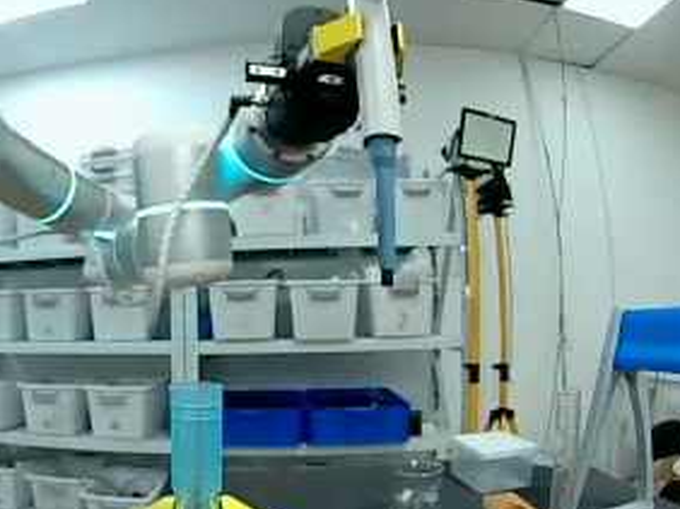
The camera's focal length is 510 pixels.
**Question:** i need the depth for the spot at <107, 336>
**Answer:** Close to 1964 mm.

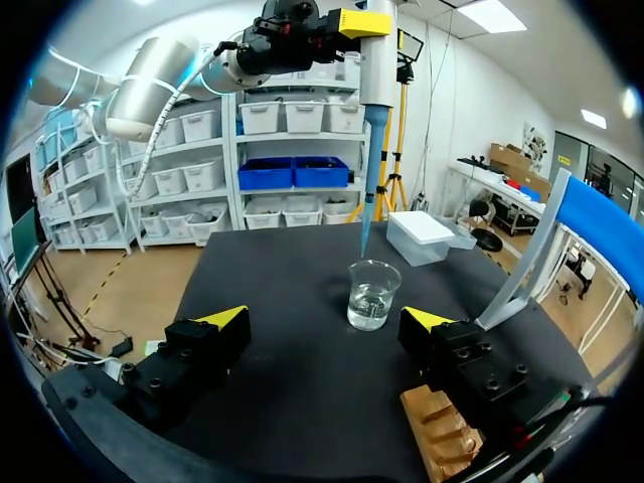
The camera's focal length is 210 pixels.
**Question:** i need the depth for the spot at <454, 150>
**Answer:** Close to 2251 mm.

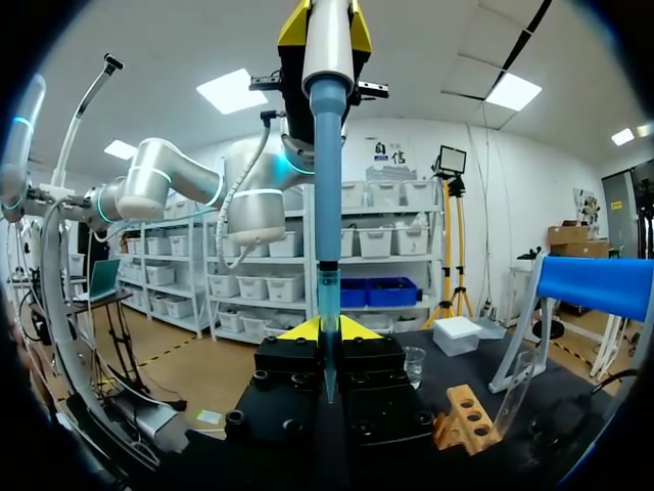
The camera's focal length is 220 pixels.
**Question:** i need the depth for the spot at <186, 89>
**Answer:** Close to 1466 mm.

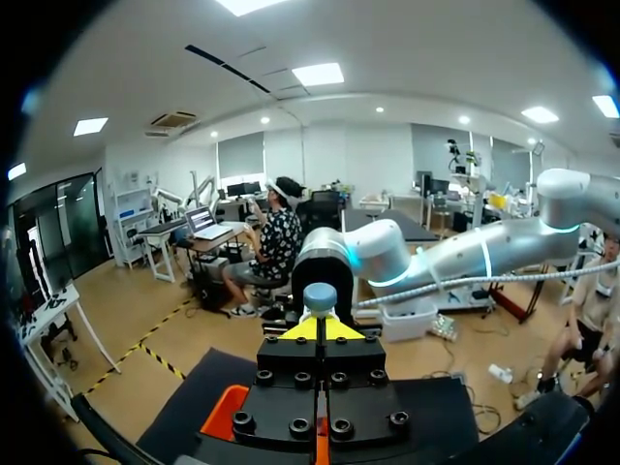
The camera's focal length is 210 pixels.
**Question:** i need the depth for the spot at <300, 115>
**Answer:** Close to 3725 mm.

